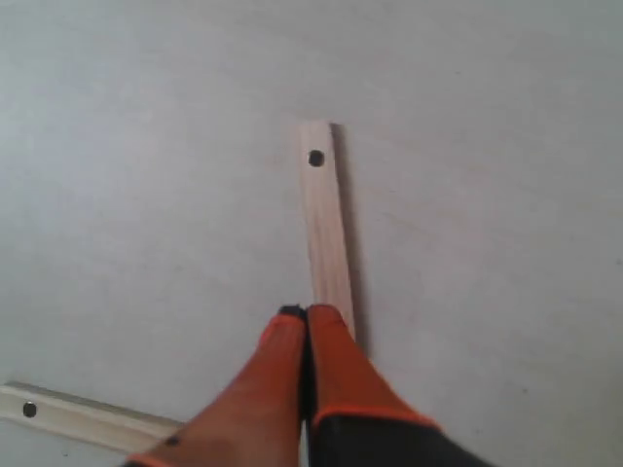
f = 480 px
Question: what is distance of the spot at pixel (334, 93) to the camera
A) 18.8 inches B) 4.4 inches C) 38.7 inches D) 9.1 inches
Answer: D

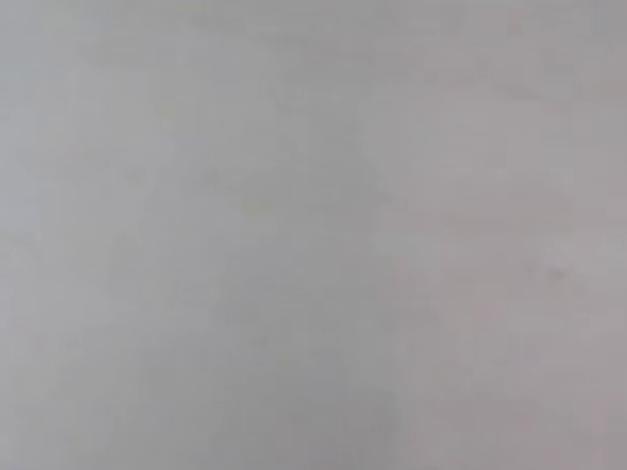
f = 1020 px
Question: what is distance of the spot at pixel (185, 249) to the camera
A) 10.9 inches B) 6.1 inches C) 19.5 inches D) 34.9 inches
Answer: A

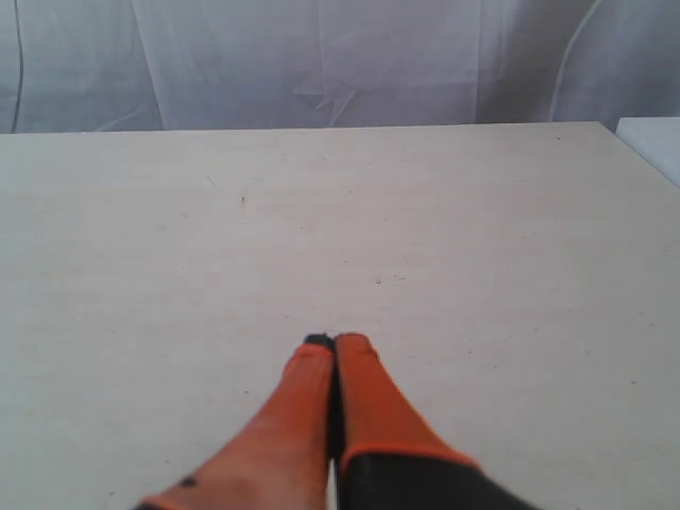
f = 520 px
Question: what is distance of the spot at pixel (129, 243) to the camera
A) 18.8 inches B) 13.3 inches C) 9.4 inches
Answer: A

